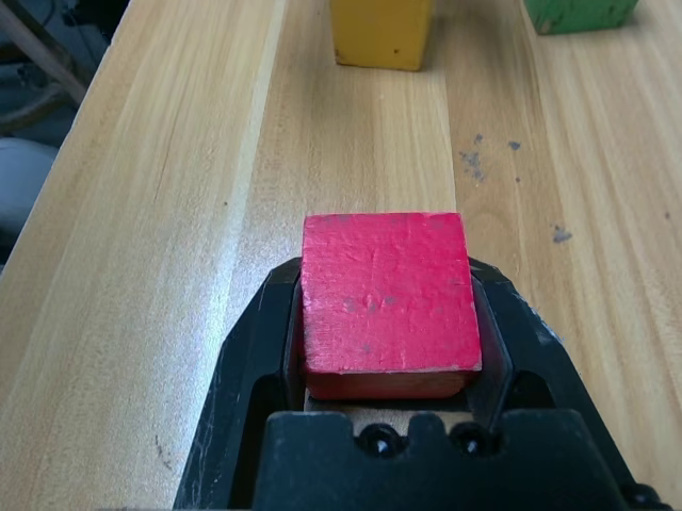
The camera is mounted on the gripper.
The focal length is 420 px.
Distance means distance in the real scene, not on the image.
How distant is pixel (28, 478) from pixel (223, 118)? Reply in plain English.
It's about 5.8 in.
distance from camera to pixel (666, 193)? Reply in plain English.
Roughly 6.0 in.
Pixel (28, 478) is it farther from camera than pixel (16, 282)? True or false?
False
Estimate the distance from the camera to pixel (17, 153). Reply in plain English.
That's 13.4 in.
Relative to pixel (563, 359), how far back does pixel (456, 392) sit? Reply in plain English.
1.2 in more distance.
